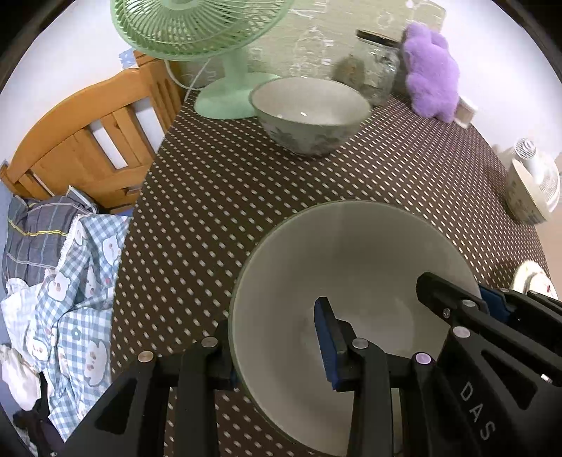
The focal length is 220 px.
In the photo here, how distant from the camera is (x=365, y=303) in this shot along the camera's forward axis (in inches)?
4.88

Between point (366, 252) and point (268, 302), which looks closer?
point (268, 302)

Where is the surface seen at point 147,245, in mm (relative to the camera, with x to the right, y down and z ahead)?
(-135, 1, 185)

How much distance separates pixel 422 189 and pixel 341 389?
247 mm

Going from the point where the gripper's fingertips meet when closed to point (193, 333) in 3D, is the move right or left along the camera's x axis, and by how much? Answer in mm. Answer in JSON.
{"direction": "left", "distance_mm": 71}

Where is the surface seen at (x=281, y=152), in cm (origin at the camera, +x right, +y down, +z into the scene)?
(-0.1, -10.9, 23.8)

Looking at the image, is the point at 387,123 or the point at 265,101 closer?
the point at 265,101

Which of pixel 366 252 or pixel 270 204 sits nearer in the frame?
pixel 366 252

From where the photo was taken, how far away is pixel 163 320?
0.154 m

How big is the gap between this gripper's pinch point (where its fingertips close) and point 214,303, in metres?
0.065

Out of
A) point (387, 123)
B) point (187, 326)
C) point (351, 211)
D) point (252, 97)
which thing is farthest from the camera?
point (387, 123)

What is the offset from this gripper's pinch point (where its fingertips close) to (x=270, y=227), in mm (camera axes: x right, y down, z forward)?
(-11, -50, 62)

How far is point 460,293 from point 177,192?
25.9 cm

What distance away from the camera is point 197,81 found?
0.330 m

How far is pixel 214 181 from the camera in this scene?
21.8 cm

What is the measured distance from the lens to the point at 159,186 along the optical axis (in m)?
0.217

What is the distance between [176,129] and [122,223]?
408 mm

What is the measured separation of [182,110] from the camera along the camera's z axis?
0.975 feet

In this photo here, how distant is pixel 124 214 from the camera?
0.551m

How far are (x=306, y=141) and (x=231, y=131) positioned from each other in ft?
0.441

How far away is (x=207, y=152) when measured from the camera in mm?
240

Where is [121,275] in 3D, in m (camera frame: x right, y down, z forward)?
(-0.160, 0.030, 0.169)

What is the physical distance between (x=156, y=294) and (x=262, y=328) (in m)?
0.127

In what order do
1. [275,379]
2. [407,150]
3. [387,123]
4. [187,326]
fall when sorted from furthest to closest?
1. [387,123]
2. [407,150]
3. [187,326]
4. [275,379]

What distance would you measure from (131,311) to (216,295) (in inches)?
3.43

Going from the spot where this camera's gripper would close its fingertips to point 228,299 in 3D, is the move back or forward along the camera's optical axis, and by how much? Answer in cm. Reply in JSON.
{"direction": "forward", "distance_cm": 3.4}

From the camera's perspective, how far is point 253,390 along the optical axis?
2.48 inches
